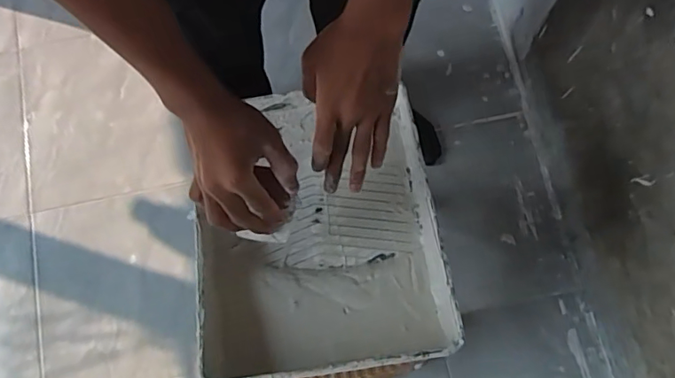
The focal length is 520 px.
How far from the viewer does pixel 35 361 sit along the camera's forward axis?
102.7 cm

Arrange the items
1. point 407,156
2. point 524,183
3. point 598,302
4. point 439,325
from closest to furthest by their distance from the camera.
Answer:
point 439,325, point 407,156, point 598,302, point 524,183

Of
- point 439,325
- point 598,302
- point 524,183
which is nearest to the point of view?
point 439,325

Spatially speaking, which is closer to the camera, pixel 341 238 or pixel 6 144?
pixel 341 238

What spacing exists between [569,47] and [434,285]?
1.833 feet

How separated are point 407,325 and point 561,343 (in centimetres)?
58.8

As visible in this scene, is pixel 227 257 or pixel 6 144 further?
pixel 6 144

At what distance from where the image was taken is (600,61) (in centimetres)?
82.0

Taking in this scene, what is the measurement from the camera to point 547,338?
40.18 inches

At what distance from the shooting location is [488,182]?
3.598 ft

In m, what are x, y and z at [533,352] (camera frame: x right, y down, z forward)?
(0.392, 0.328, 1.017)

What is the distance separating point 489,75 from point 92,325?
3.238 feet

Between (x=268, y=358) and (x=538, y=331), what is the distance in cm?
67.1

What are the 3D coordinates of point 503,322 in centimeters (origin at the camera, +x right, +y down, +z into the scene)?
(33.8, 27.2, 103.8)

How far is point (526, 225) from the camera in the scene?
1074 mm

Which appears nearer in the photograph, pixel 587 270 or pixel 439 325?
pixel 439 325

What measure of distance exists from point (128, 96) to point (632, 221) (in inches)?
40.85

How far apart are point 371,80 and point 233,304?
1.018 ft

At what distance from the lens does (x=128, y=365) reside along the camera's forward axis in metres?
1.02

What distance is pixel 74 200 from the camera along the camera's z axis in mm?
1105

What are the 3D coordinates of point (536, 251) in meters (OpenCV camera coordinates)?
(0.413, 0.131, 1.061)

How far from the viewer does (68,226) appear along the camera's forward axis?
1.09m

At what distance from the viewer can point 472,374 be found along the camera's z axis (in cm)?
100.9
